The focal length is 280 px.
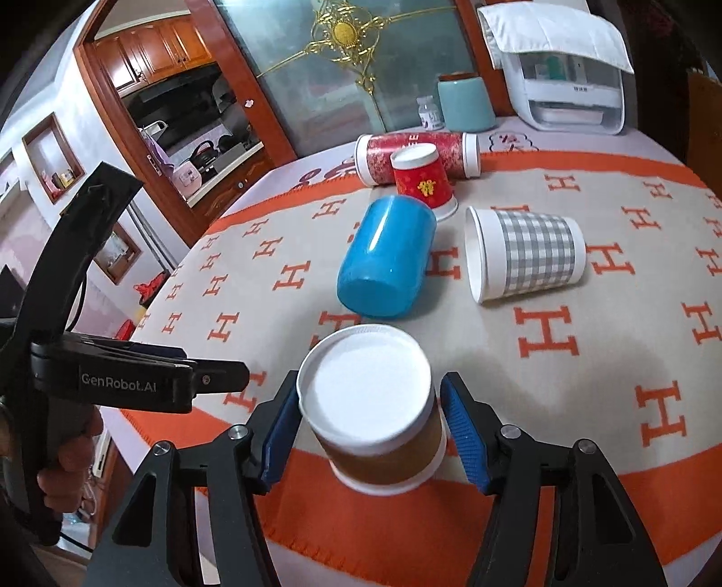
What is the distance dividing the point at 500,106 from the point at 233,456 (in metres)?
0.848

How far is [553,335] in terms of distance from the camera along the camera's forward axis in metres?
0.184

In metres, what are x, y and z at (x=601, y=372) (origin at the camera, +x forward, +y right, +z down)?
(0.149, 0.168, 0.045)

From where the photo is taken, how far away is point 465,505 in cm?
13.6

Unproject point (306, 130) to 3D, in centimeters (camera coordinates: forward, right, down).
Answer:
(78.3, -22.6, -61.6)

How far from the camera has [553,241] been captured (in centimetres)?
16.8

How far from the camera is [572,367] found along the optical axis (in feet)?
0.534

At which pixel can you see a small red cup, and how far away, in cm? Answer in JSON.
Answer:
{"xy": [424, 183], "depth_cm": 29.1}

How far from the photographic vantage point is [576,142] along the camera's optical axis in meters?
0.369

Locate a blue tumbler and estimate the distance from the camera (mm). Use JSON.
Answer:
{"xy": [386, 261], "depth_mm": 215}

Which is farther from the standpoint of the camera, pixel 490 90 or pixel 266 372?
pixel 490 90

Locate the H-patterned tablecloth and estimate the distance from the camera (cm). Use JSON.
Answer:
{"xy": [564, 351], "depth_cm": 17.2}

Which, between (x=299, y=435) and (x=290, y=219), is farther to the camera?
(x=290, y=219)

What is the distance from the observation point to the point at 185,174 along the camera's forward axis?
1.302 metres

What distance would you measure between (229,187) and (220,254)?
4.730 ft

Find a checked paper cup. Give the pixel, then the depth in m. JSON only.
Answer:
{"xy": [526, 254], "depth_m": 0.172}

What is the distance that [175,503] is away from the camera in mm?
45

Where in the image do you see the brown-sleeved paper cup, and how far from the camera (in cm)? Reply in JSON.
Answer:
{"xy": [377, 416], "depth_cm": 9.8}

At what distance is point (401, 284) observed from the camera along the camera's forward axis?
21.1cm

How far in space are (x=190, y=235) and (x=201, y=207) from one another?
22.0cm

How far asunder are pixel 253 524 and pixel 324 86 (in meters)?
0.960

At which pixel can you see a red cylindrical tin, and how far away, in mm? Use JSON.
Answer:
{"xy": [415, 155], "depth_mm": 281}

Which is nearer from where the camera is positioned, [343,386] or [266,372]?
[343,386]
